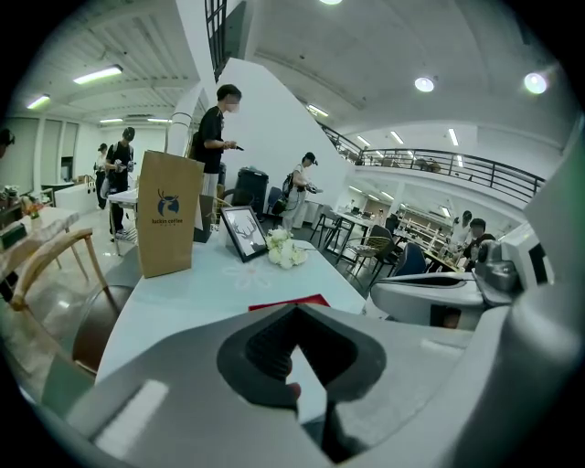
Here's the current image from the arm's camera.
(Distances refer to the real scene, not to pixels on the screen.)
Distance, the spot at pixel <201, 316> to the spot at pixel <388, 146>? About 5919 millimeters.
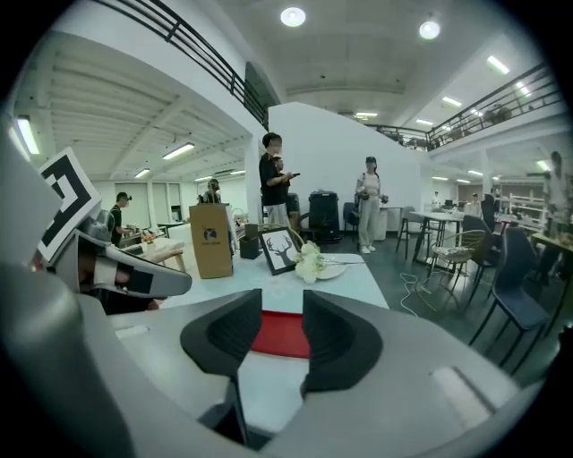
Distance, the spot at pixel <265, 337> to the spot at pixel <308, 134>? About 3561 millimeters.
